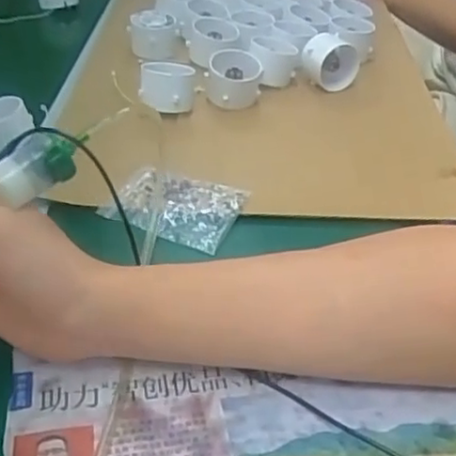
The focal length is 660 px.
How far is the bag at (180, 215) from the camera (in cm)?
50.3
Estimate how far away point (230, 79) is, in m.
0.622
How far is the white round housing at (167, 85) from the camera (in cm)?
61.5
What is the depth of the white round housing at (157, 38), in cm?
73.3
